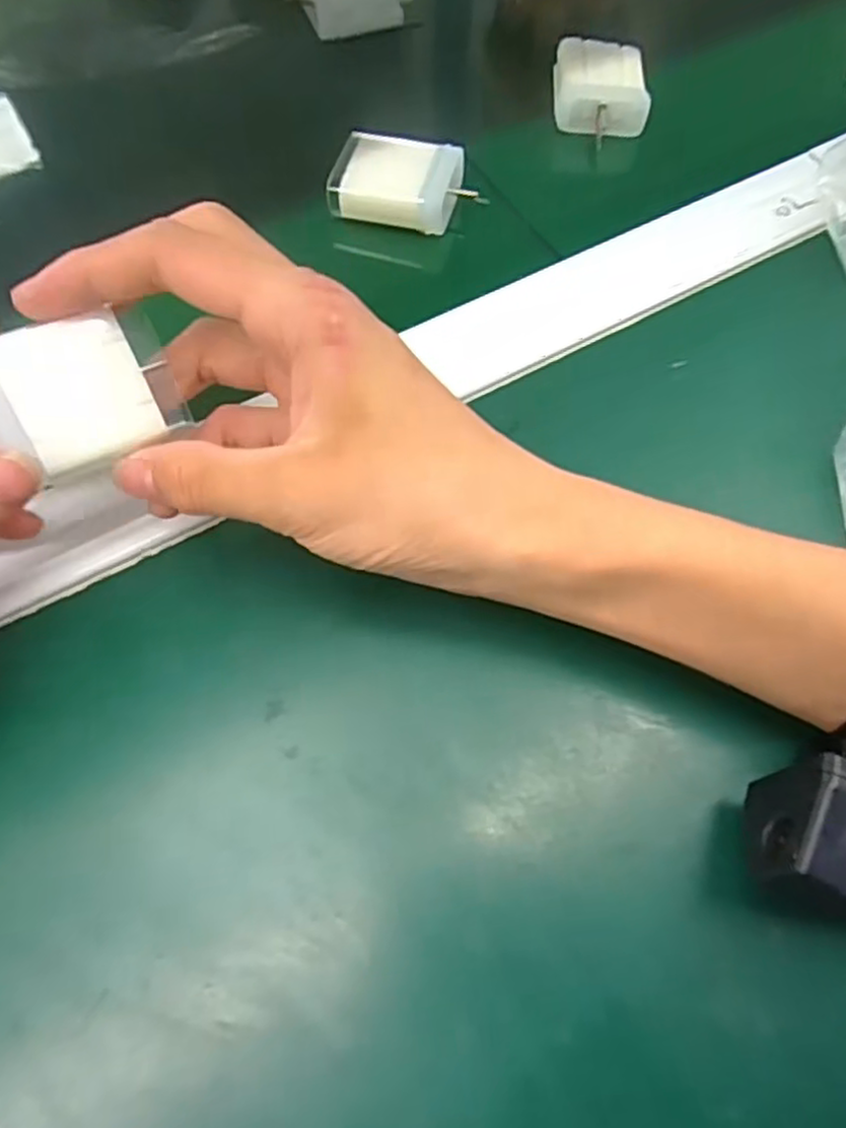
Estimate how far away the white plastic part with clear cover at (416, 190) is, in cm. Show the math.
Endpoints: (328, 178), (487, 200)
True size: about 7.1 cm
Apparent size = sqrt((487 - 328)^2 + (200 - 178)^2) = 161 px
Focal length: about 700 px
Distance from the camera = focal length * true size / apparent size = 700 * 7.1 / 161 = 30.9 cm
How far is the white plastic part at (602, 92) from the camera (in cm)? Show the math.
Endpoints: (599, 39), (599, 148)
True size: about 5.3 cm
Apparent size = 148 - 39 = 109 px
Distance from the camera = focal length * true size / apparent size = 700 * 5.3 / 109 = 34.0 cm
